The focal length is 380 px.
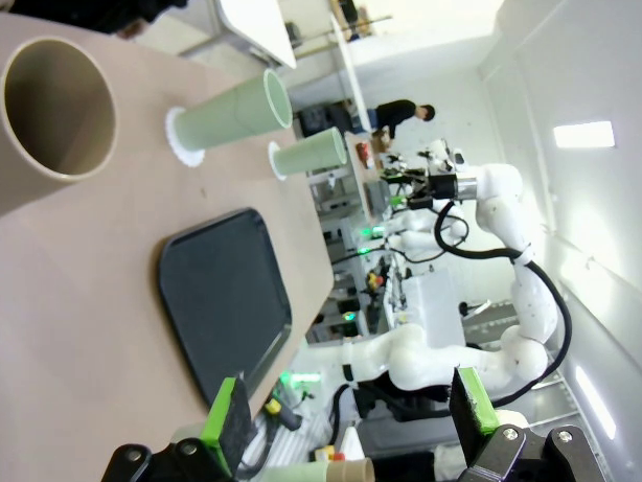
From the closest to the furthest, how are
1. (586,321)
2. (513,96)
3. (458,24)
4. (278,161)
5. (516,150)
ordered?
(278,161), (586,321), (458,24), (513,96), (516,150)

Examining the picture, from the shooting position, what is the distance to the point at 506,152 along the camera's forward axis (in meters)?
4.389

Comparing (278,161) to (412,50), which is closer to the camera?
(278,161)

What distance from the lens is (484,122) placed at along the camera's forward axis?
14.805 ft

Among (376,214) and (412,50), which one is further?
(412,50)

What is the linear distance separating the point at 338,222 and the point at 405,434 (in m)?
2.396

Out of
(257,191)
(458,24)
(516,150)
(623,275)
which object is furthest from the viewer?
(516,150)

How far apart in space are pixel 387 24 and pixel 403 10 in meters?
0.247

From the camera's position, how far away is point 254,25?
0.982 meters

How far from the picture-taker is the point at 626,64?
163.3 cm

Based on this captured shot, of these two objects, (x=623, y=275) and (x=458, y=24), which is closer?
(x=623, y=275)

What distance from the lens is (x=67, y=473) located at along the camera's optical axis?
0.770 ft

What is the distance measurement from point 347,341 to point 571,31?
9.255 feet

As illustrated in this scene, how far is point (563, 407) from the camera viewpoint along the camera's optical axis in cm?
323.0

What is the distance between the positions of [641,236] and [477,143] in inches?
114.43

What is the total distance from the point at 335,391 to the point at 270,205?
57.2cm

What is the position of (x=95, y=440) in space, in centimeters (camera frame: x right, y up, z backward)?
(-21.1, -18.5, -27.9)

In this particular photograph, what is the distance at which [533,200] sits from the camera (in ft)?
12.851

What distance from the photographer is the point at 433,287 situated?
2.553m

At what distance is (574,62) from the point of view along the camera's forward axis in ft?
7.425

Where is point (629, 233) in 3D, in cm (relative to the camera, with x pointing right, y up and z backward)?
(221.8, 7.0, -211.0)

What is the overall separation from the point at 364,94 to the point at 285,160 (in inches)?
165.62

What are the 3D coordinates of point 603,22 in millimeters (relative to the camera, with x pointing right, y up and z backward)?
(1842, 1446, -1694)
